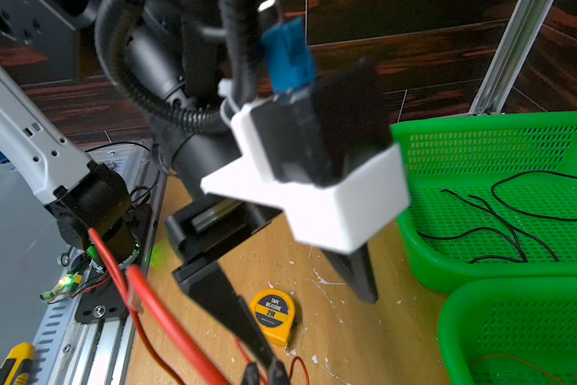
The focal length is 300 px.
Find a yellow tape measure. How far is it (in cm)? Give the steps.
Pixel: (271, 305)
Edge pixels: (263, 290), (288, 337)
Apparent span = √((288 − 263)² + (337 − 290)²) = 53 px
Actual span ≈ 6.3 cm
Distance = focal length × actual span / apparent span = 300 × 6.3 / 53 = 35.7 cm
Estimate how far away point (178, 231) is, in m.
0.146
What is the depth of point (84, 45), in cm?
15.4
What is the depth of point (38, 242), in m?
0.507
